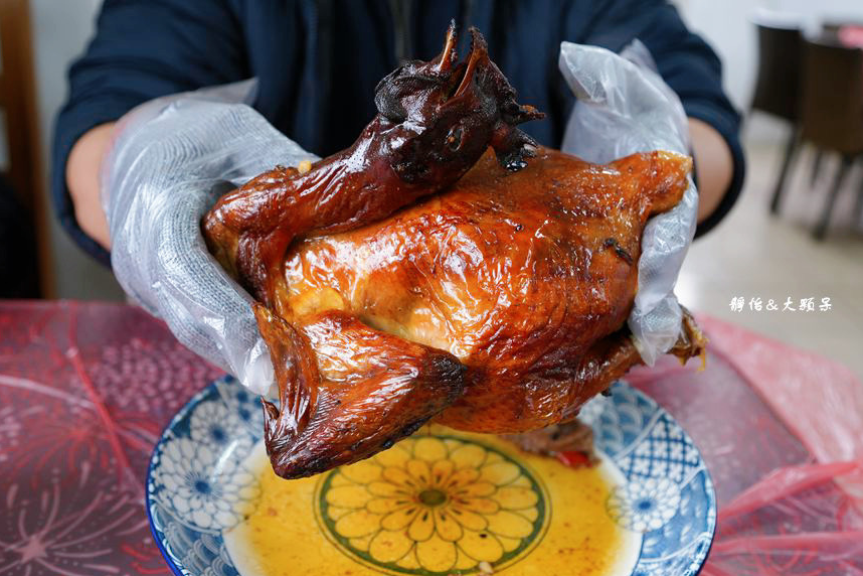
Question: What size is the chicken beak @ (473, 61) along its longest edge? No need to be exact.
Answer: 32mm

